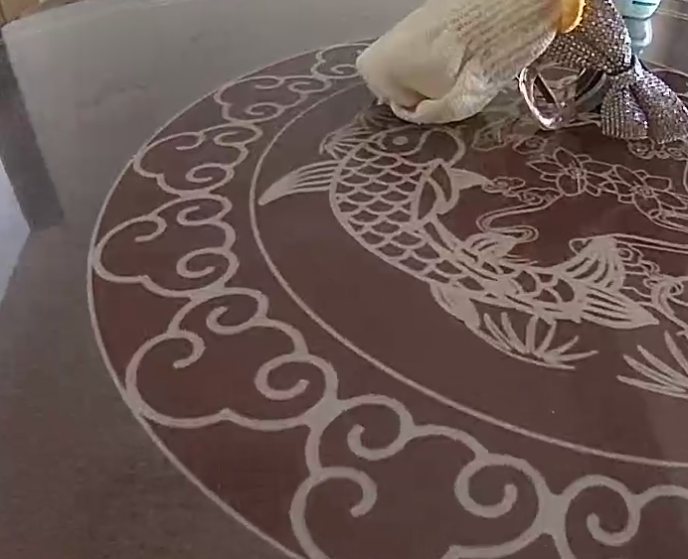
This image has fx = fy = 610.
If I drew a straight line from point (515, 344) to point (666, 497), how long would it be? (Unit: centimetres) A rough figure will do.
Best guess: 6 cm.

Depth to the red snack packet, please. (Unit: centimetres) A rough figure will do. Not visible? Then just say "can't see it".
can't see it

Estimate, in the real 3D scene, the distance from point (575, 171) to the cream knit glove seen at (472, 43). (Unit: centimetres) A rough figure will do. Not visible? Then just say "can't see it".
Approximately 6 cm.

